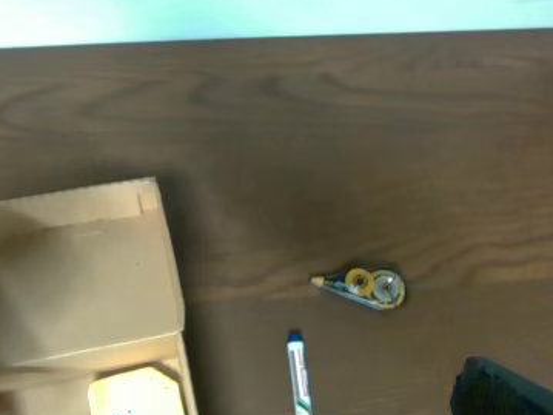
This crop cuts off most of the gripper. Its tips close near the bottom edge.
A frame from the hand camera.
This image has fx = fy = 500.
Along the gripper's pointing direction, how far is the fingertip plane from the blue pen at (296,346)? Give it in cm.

31

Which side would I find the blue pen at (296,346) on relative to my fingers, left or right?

right

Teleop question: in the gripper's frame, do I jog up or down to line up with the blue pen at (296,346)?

down

